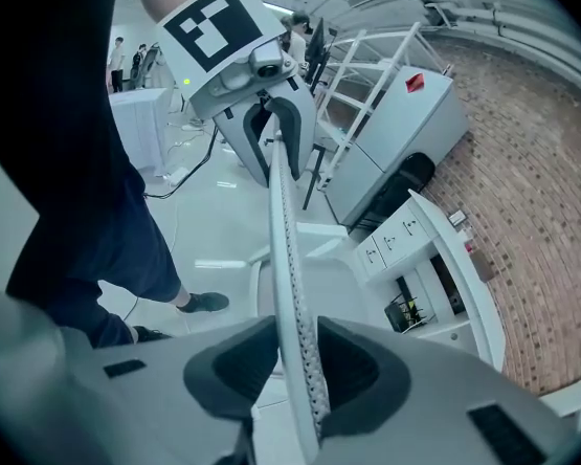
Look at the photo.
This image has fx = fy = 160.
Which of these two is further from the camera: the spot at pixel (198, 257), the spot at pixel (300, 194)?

spot at pixel (300, 194)

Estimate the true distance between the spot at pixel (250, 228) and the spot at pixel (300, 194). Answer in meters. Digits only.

0.74

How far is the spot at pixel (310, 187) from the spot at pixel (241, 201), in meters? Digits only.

0.58

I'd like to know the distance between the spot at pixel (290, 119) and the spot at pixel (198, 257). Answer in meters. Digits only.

0.92

